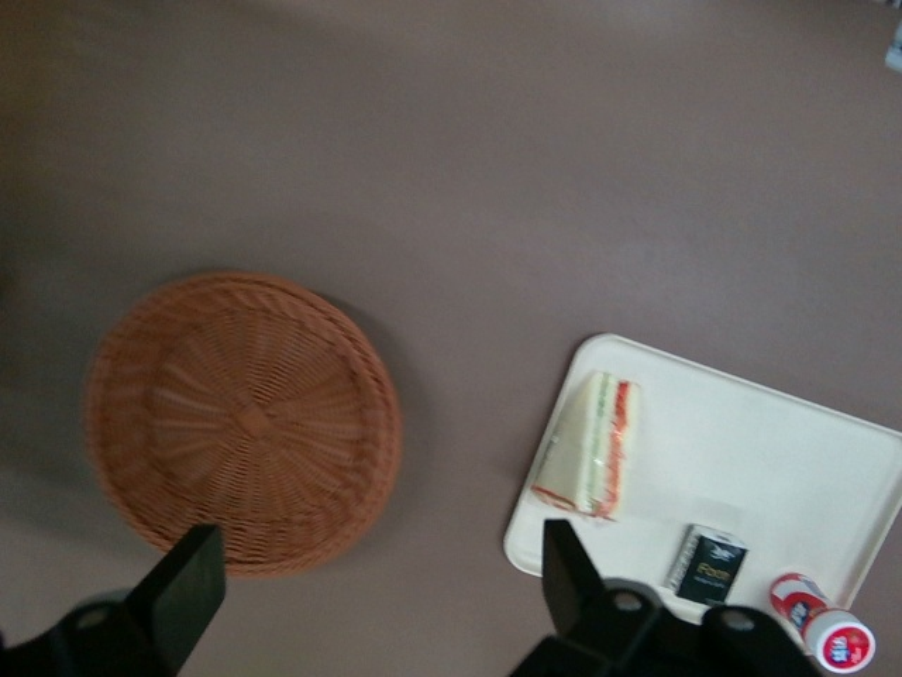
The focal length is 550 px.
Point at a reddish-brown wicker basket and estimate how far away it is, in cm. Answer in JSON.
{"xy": [238, 415], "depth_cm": 54.3}
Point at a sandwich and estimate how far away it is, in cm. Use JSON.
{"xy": [592, 444], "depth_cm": 55.4}
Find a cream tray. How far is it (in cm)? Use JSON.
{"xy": [789, 437], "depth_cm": 55.6}
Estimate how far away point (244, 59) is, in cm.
49.9
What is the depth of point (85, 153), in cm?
51.2
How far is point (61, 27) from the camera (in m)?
0.495
